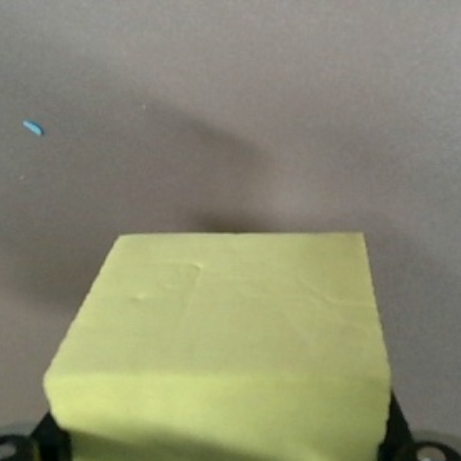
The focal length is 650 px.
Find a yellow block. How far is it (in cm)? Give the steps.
Position in the image: (216, 381)
Opposite edges: (49, 397), (388, 397)
Span in the image = 388 - 49 = 339 px
True span: about 6.1 cm
Distance = focal length * true span / span in the image = 650 * 6.1 / 339 = 11.7 cm
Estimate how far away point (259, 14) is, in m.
0.205
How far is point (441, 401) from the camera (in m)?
0.241
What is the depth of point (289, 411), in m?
0.114
